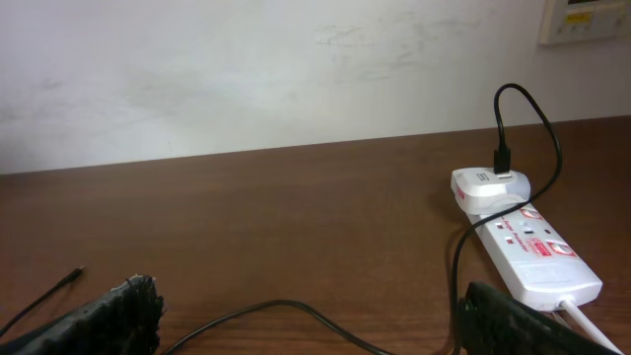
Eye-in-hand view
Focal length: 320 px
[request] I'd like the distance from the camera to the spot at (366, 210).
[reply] 41.8 centimeters
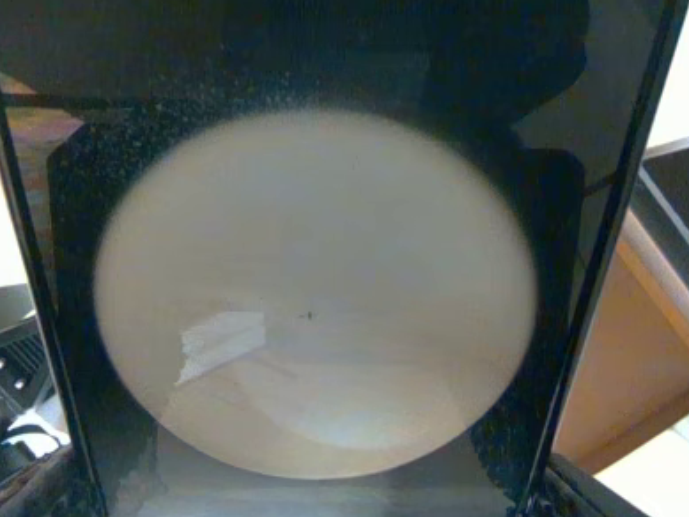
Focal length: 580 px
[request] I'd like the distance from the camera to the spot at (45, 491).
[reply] 7.4 centimeters
